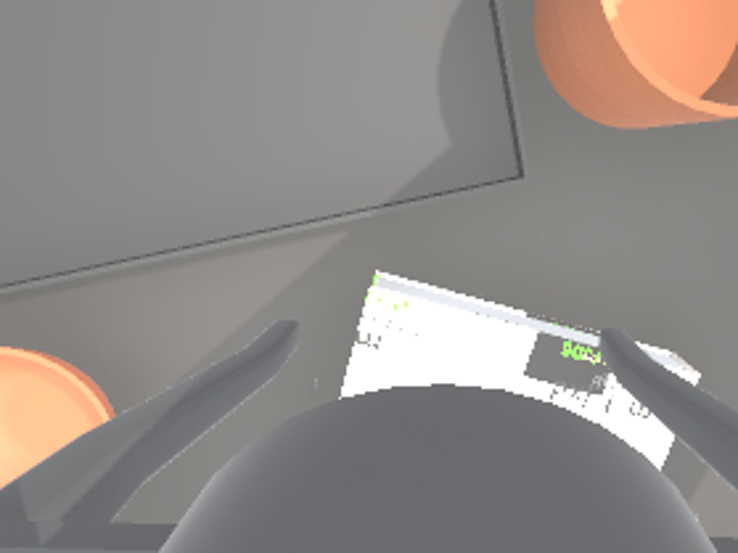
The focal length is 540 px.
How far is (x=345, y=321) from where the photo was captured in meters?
0.259

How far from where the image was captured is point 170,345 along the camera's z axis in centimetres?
27.1

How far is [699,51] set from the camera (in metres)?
0.210

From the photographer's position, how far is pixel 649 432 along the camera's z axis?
226 mm

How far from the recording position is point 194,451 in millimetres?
283

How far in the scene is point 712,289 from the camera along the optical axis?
235 millimetres

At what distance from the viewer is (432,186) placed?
0.237 meters

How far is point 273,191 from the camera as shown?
0.246m

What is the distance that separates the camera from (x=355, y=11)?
0.739 ft
